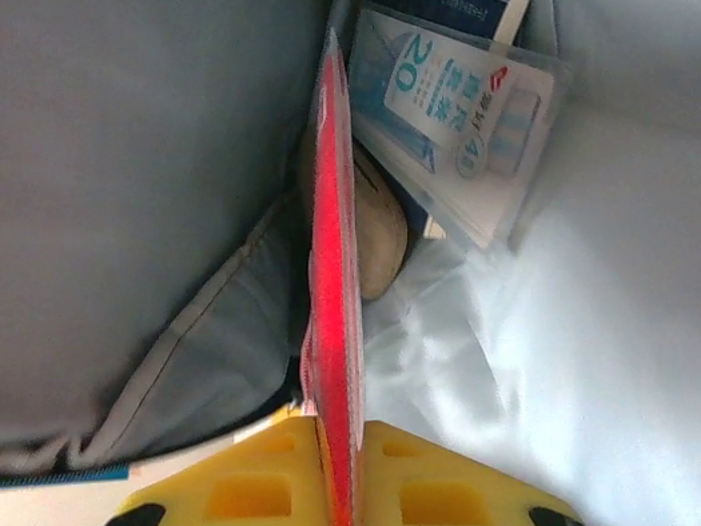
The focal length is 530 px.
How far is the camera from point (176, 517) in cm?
6.1

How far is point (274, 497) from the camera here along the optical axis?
0.072 metres

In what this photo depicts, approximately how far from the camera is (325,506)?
0.064 m

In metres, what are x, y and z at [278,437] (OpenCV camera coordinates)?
(-0.011, 0.027, 0.082)

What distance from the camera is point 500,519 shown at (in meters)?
0.062

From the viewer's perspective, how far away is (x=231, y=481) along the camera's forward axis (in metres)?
0.070

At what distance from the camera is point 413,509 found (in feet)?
0.235

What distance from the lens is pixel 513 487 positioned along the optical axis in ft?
0.225

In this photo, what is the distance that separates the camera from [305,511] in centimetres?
6.3

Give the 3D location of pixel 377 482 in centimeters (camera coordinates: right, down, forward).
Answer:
(0.4, 2.9, 7.0)

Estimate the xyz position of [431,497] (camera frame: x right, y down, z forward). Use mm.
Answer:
(11, 32, 72)

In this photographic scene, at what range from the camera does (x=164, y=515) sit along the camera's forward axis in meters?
0.061
